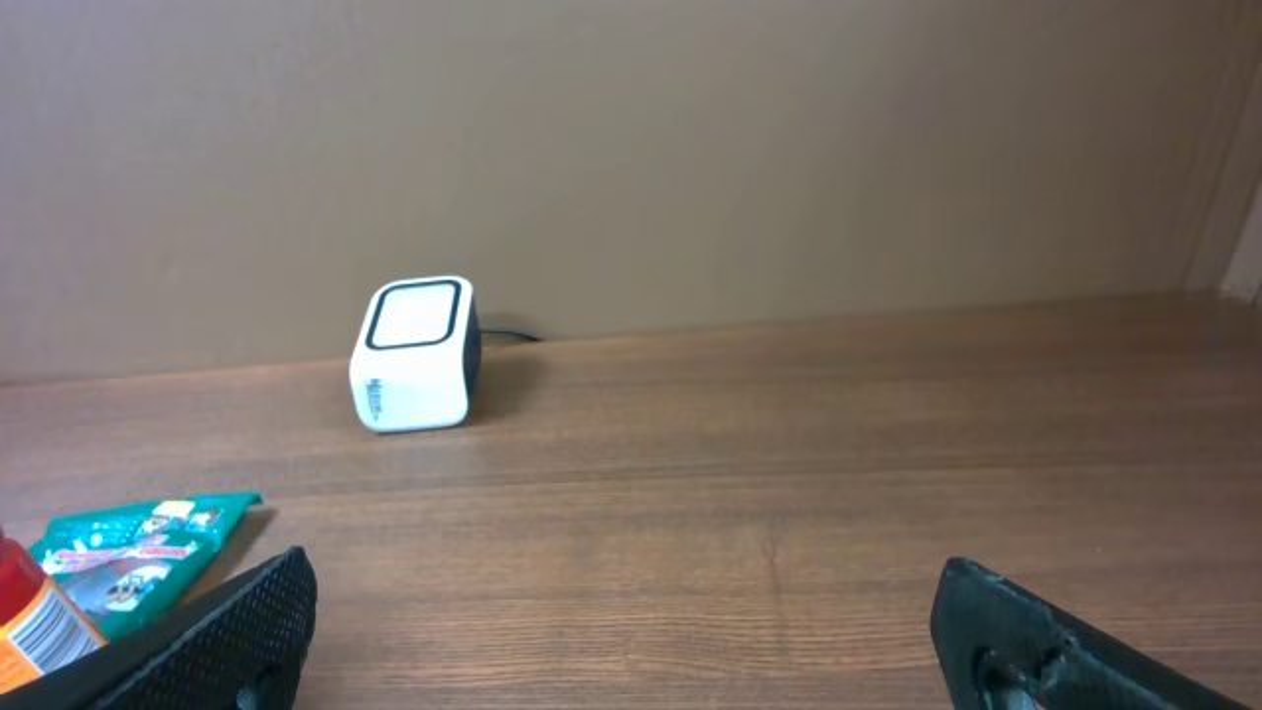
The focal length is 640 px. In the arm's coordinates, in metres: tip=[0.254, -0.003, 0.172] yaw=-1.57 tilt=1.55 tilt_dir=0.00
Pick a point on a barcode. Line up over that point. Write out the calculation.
Barcode: at (54, 639)
Where the gripper would land: below the picture
Offset right in the picture ≈ -0.199 m
Offset up in the picture ≈ 0.077 m
Picture right, in the arm's axes = (cos(yaw), sin(yaw)) = (cos(-1.57), sin(-1.57)) = (0.001, -1.000)
Picture up, in the arm's axes = (-sin(yaw), cos(yaw)) = (1.000, 0.001)
Move = offset right × picture right + offset up × picture up = -0.199 × (0.001, -1.000) + 0.077 × (1.000, 0.001) = (0.077, 0.199) m
Target = tip + move = (0.254, -0.003) + (0.077, 0.199) = (0.331, 0.196) m
Length of the move = √(0.077² + 0.199²) = 0.213 m
Already lined up (within 0.02 m)? 0.213 ≥ 0.02, so no
